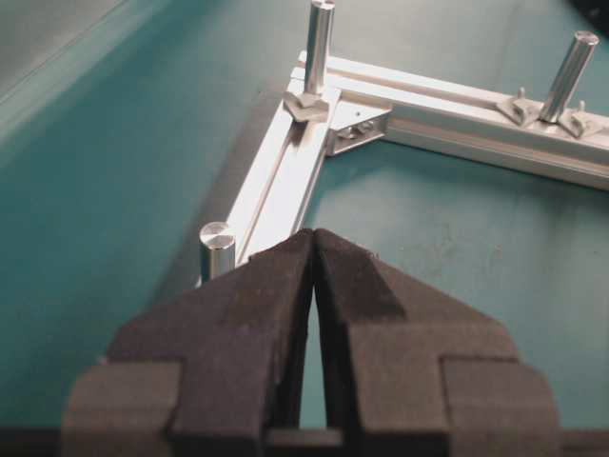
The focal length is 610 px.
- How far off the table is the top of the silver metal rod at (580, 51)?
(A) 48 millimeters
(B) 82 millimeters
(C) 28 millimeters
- B
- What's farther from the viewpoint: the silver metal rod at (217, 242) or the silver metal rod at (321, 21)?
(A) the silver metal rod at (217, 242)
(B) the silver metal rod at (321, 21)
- B
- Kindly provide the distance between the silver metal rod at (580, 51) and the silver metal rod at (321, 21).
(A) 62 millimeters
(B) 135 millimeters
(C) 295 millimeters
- B
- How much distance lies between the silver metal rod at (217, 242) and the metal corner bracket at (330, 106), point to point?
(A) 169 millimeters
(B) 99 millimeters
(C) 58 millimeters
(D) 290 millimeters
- A
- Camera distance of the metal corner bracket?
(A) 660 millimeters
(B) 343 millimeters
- B
